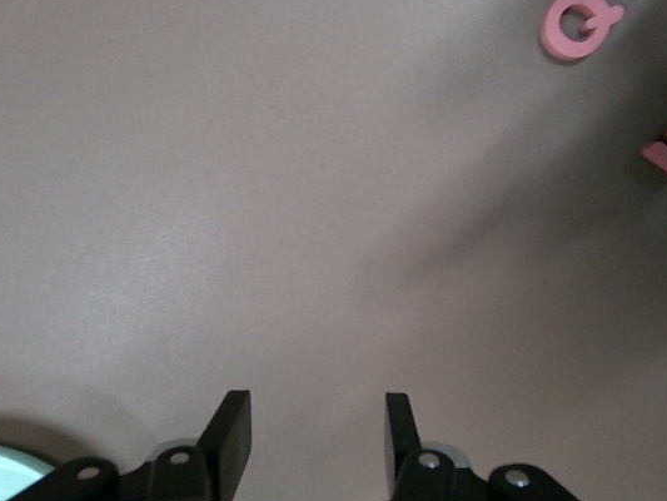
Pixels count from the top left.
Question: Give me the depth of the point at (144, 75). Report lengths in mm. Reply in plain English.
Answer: The point at (144, 75) lies at roughly 267mm from the camera.

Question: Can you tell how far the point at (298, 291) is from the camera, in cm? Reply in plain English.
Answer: Seen from the camera, the point at (298, 291) lies at a depth of 28.1cm.

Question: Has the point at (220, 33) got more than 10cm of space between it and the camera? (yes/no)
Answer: Yes

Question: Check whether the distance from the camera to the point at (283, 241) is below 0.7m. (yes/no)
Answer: Yes

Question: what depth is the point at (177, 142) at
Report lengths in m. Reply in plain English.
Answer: The point at (177, 142) sits 0.272m from the camera.

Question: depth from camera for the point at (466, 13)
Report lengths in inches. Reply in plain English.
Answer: The z-distance from the camera to the point at (466, 13) is 9.9in.

